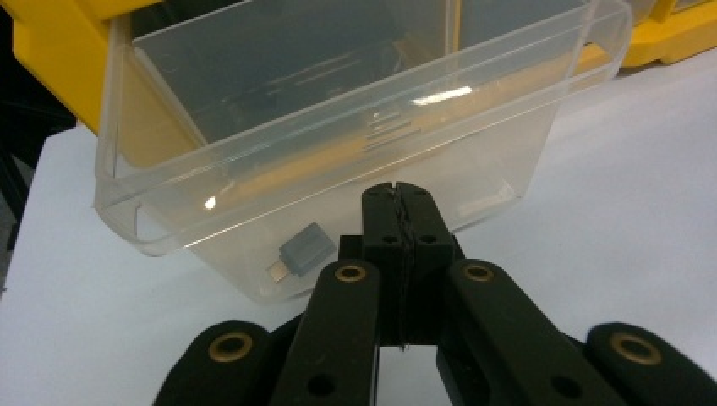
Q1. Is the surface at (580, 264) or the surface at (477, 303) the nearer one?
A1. I'd say the surface at (477, 303).

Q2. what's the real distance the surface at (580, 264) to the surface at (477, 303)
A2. Roughly 11.4 centimetres.

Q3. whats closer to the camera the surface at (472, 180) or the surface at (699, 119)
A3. The surface at (472, 180), it seems.

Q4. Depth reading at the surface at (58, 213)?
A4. Around 21.7 centimetres.

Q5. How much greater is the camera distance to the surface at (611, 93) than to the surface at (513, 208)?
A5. The surface at (611, 93) is farther by 3.0 centimetres.

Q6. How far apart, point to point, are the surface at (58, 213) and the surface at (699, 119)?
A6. My estimate is 35.5 centimetres.

